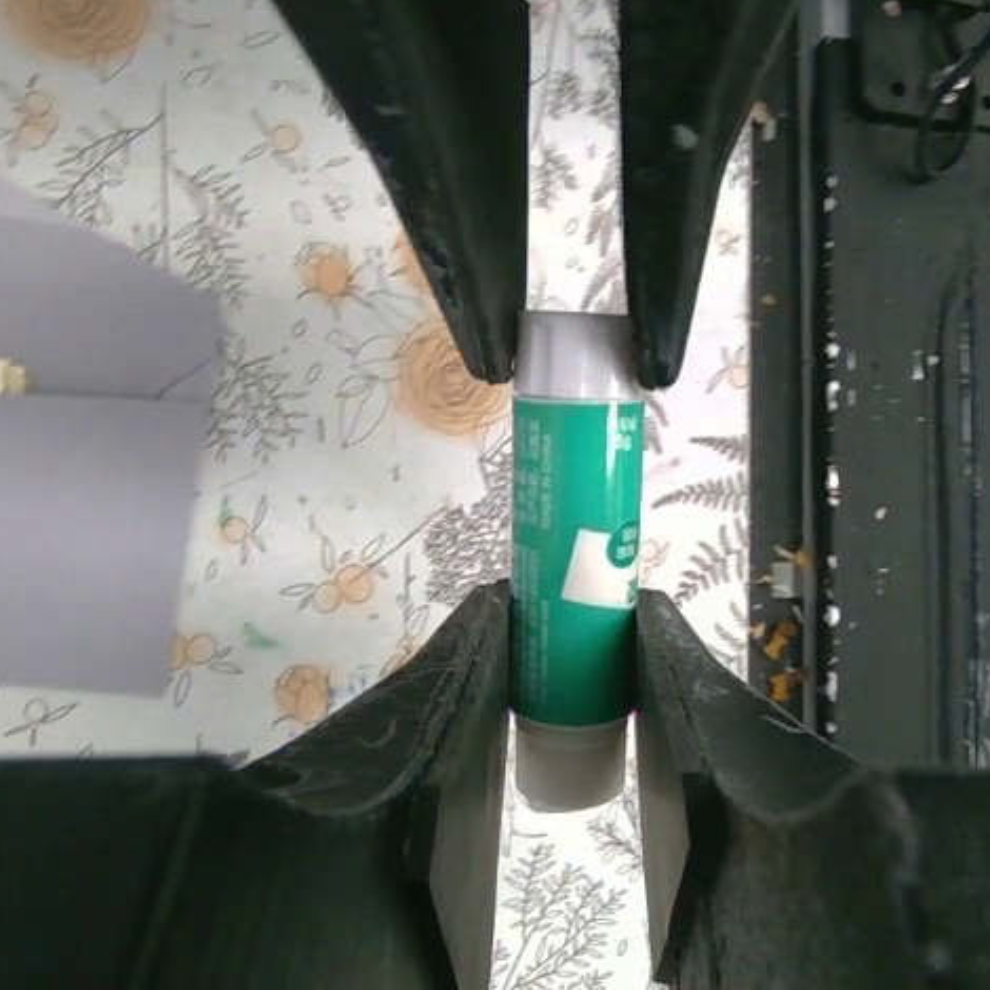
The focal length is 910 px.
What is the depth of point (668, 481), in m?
0.33
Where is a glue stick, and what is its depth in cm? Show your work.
Pixel: (578, 399)
Edge pixels: (574, 810), (580, 315)
Apparent size = √((580 − 574)² + (810 − 315)²) = 495 px
Real size ≈ 7.2 cm
Distance = focal length × real size ÷ apparent size = 910 × 7.2 ÷ 495 = 13.2 cm
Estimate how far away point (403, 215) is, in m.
0.10
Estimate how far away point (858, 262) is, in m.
0.35
